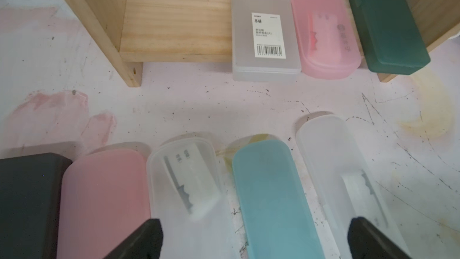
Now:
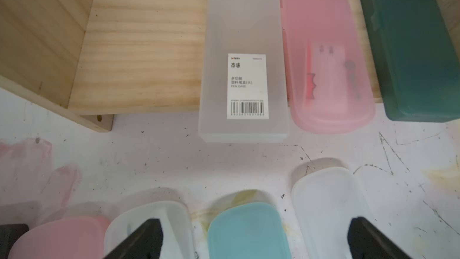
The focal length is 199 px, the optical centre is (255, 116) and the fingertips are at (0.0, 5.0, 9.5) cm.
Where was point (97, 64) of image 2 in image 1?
[140, 20]
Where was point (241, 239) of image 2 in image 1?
[260, 166]
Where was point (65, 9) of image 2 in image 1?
out of view
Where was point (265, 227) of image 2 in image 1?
[278, 158]
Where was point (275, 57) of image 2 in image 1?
[287, 17]
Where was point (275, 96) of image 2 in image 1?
[289, 43]
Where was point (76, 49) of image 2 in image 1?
[123, 7]
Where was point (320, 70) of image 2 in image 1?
[320, 29]
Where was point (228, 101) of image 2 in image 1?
[255, 45]
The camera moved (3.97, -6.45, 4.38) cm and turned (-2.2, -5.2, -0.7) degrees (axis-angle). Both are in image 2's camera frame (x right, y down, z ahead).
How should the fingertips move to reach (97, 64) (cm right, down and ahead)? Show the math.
Match in image 1: (140, 20)
Lens distortion: small
Without the rotation = (140, 20) rotated by (2.2, 5.2, 0.7) degrees = (162, 14)
Shift in x = 162 - 97 = 65 px
Pixels from centre = 162 - 255 = -93 px
Depth = (focal length * move right - pixels from centre * move ahead) / shift = (199 * 3.97 - (-93) * 4.38) / 65 = (790.03 - (-407.34)) / 65 = 1197.37 / 65 = 18.4 cm
Right of the camera ~ -14.6 cm
Down from the camera ~ -4.5 cm
Offset = (right, down, depth) - fingertips = (-14.6, -4.5, 18.4) - (0.0, 5.0, 9.5) = (-14.6, -9.5, 8.9) cm
Would the fingertips close on that exact spot? no
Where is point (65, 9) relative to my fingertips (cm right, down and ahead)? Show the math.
Match in image 1: out of view, so can't triangulate
Estimated depth ~ 17.0 cm
Right of the camera ~ -16.2 cm
Down from the camera ~ -8.6 cm
Offset = (right, down, depth) - fingertips = (-16.2, -8.6, 17.0) - (0.0, 5.0, 9.5) = (-16.2, -13.6, 7.5) cm
Would the fingertips close on that exact spot? no
